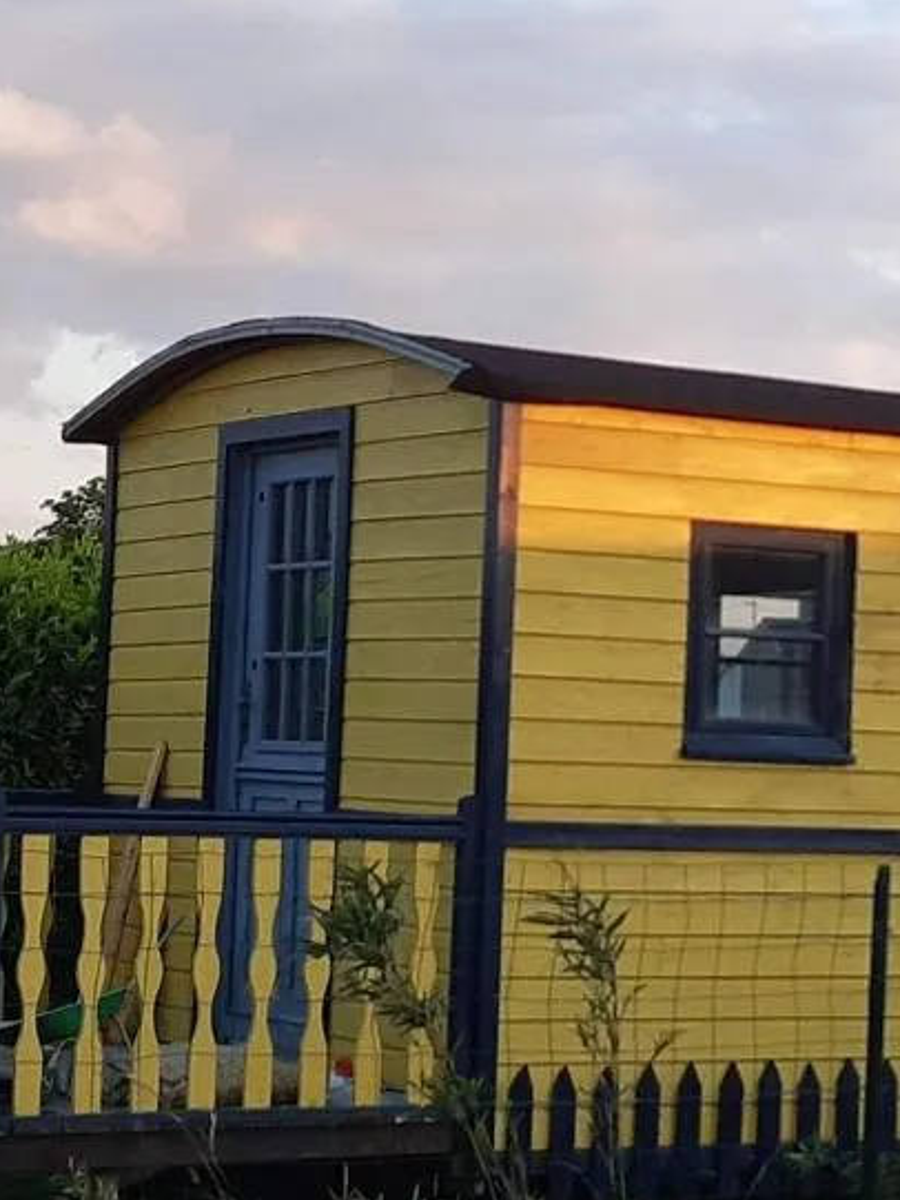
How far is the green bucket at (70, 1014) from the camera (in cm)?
903.1
